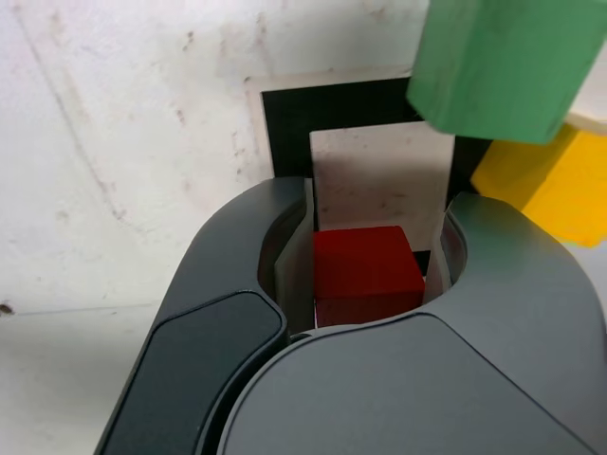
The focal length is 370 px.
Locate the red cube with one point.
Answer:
[367,273]

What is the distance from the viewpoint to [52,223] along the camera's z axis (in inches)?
7.01

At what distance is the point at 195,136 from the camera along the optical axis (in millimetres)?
155

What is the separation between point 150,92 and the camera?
0.143 meters

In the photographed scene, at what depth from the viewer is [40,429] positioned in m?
0.288

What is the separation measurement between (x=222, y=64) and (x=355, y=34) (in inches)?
1.97

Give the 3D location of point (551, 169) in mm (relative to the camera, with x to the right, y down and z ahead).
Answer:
(82, -19, 119)

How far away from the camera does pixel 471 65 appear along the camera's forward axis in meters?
0.103

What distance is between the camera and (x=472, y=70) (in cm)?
10.4

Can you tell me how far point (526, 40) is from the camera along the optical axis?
3.90 inches

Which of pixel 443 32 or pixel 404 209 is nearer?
pixel 443 32

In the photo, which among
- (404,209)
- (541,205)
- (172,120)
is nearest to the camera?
(541,205)

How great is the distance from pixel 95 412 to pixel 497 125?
319 millimetres

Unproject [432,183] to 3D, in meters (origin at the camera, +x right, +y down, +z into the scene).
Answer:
(0.060, -0.020, 0.169)

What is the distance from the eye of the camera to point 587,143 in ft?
0.372

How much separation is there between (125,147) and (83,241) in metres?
0.061

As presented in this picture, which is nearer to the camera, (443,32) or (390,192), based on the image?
(443,32)

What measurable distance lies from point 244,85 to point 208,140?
2.8cm
